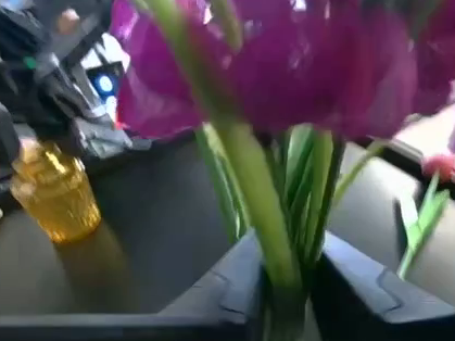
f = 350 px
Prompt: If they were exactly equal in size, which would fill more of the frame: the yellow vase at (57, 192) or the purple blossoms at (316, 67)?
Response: The purple blossoms

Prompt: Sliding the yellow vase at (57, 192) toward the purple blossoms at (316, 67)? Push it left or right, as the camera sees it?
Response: Right

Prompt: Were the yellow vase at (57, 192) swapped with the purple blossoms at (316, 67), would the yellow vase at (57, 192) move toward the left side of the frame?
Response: No

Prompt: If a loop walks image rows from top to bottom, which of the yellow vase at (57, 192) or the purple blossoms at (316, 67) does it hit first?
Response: The purple blossoms

